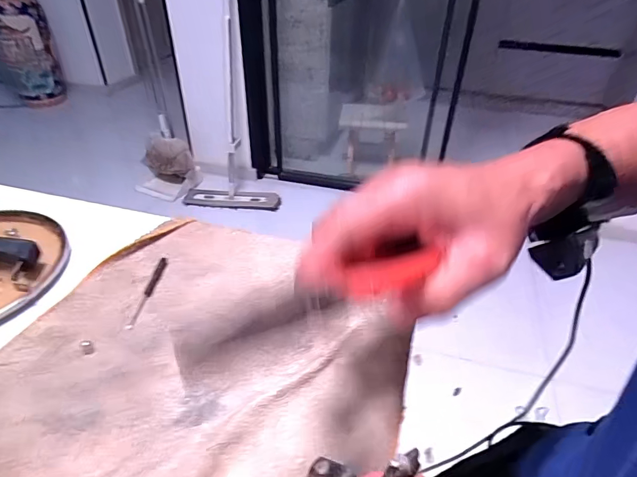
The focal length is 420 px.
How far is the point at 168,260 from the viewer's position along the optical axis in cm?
40.1

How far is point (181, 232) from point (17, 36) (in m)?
2.387

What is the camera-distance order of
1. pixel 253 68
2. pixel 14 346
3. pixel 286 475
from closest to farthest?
pixel 286 475, pixel 14 346, pixel 253 68

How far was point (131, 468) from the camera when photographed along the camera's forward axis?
25.0 centimetres

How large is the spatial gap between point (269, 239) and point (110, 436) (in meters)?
0.221

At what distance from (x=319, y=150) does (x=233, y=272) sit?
1660 mm

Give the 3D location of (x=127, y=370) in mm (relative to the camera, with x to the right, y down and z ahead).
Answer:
(-139, 97, 305)

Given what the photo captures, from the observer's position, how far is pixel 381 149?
197.9cm

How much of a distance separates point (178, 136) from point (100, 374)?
5.264 ft

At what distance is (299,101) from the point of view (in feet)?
6.057

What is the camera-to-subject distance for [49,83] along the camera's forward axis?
91.32 inches

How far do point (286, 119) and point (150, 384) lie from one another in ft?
5.638

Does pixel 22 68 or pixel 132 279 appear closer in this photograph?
pixel 132 279

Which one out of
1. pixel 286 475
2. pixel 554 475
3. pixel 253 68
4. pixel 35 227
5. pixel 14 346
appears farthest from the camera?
pixel 253 68

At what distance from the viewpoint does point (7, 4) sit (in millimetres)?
2010

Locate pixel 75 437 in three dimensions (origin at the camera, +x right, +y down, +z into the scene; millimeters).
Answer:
(-153, 125, 264)

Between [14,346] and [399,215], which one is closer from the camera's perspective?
[399,215]

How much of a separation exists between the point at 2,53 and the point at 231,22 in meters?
1.532

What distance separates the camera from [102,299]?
14.12 inches

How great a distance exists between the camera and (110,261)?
15.51 inches

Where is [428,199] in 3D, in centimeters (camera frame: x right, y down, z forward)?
(5.8, -2.1, 21.9)

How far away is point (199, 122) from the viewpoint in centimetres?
175.5

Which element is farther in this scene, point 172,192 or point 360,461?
point 172,192
